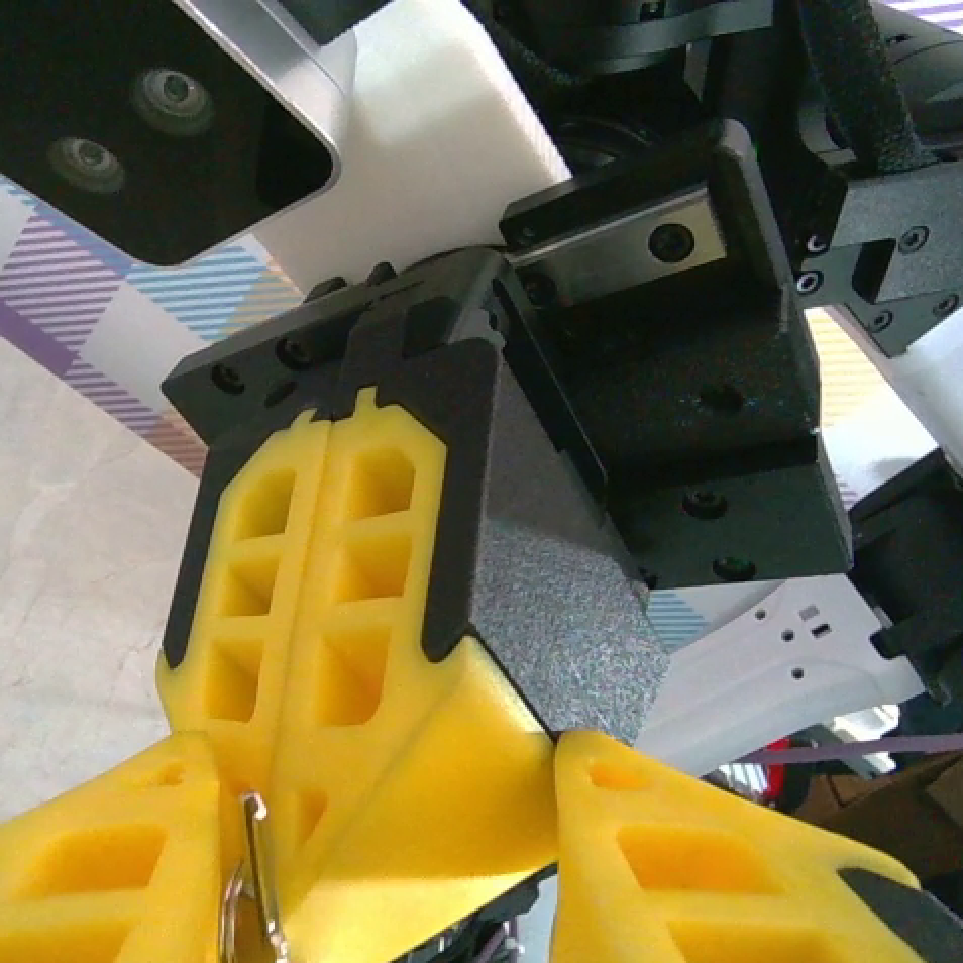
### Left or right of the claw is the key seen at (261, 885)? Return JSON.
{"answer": "left"}

